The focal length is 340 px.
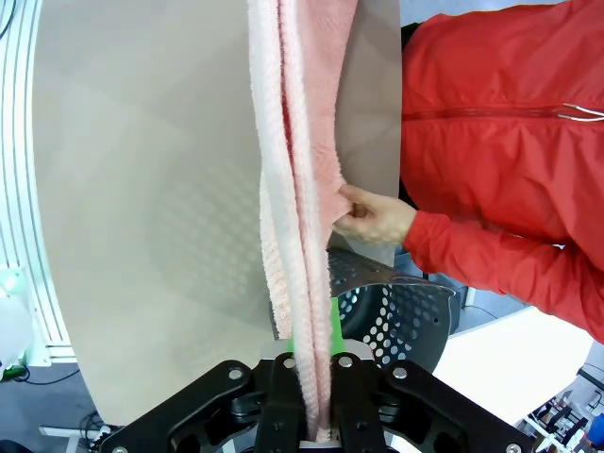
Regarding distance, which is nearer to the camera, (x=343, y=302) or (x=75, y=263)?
(x=75, y=263)

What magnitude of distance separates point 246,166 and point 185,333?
294mm

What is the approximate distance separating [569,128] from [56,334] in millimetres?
954

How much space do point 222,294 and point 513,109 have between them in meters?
0.504

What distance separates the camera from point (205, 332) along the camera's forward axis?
1.788ft

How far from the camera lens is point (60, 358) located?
600 mm

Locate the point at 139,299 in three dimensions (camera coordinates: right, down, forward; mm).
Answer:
(-262, 107, 495)

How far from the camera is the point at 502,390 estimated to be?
92.9 cm

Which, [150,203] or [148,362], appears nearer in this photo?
[150,203]

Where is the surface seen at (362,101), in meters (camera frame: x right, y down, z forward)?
(0.097, -0.214, 0.524)

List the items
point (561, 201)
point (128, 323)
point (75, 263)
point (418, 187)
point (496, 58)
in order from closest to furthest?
1. point (561, 201)
2. point (496, 58)
3. point (75, 263)
4. point (128, 323)
5. point (418, 187)

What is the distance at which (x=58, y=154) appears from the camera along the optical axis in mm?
401

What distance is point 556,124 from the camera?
0.972 feet

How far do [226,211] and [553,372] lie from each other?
55.83 inches

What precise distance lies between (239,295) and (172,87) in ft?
1.120

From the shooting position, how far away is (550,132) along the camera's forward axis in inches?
12.01

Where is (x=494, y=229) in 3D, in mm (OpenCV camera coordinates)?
(292, -4, 465)

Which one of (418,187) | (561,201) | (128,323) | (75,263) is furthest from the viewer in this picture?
(418,187)

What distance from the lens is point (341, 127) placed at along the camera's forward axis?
525 millimetres

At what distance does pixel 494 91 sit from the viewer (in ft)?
1.193

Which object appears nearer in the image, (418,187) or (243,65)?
(243,65)

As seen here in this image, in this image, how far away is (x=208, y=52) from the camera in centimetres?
43.4

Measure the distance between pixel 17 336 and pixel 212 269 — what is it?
0.456m
